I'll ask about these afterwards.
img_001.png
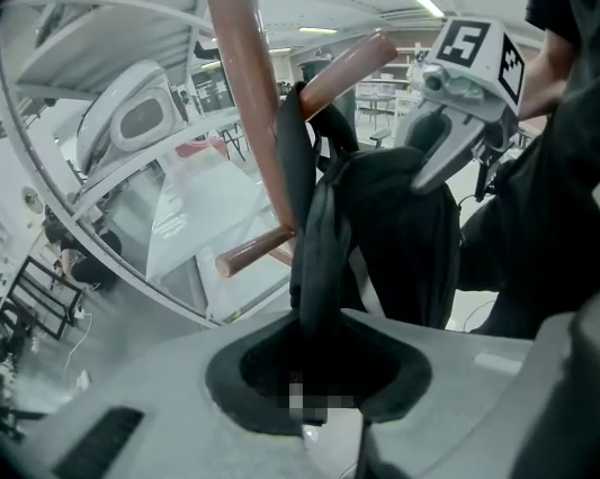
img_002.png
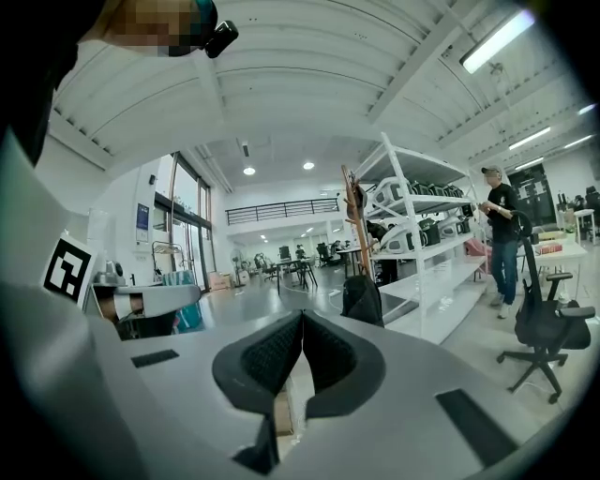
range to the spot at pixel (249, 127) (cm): 130.9
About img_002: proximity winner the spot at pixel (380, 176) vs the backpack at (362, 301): backpack at (362, 301)
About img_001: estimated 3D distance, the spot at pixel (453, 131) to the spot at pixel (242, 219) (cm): 67.2
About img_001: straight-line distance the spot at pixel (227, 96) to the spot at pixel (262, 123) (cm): 45.9
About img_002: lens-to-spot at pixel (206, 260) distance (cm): 446.7
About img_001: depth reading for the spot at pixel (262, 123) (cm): 10.3
